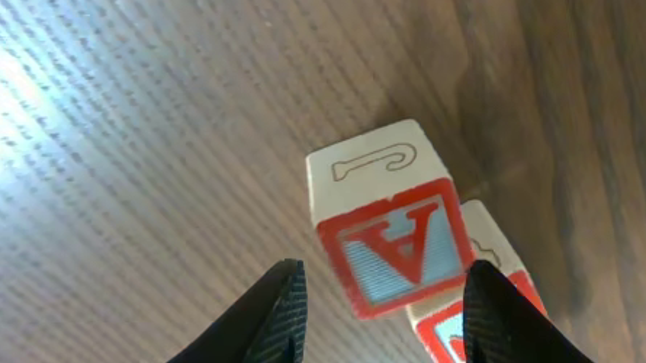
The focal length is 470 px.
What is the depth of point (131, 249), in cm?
12.2
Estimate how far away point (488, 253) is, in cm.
11.5
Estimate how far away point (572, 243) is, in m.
0.150
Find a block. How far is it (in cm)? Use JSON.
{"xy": [385, 209], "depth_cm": 9.7}
